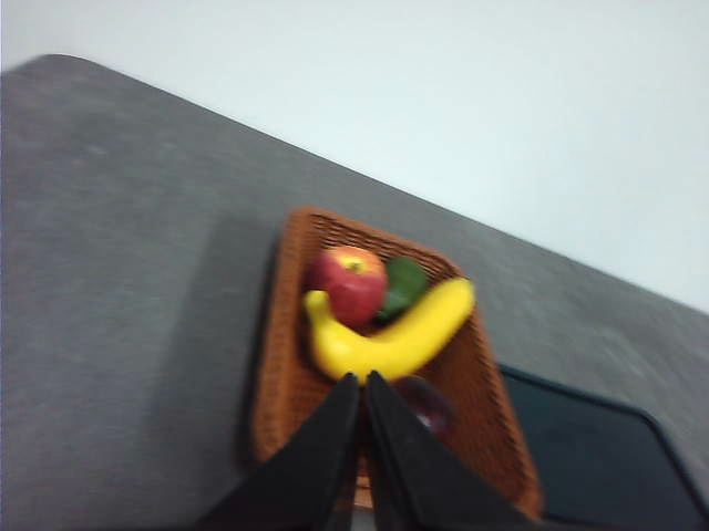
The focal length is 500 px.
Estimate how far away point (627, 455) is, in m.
0.508
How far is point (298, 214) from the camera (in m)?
0.468
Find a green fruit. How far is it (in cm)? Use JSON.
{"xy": [407, 279], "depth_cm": 45.9}
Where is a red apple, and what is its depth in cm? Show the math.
Position in the image: (348, 271)
Endpoints: (323, 251), (377, 309)
Size in the image = sqrt((377 - 323)^2 + (309 - 251)^2) = 79 px
Actual size ≈ 6.5 cm
Depth = focal length * actual size / size in the image = 500 * 6.5 / 79 = 41.1 cm
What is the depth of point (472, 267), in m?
0.693
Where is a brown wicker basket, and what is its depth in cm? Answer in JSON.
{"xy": [489, 439], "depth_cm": 37.3}
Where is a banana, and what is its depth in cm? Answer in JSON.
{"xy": [402, 347], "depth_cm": 39.5}
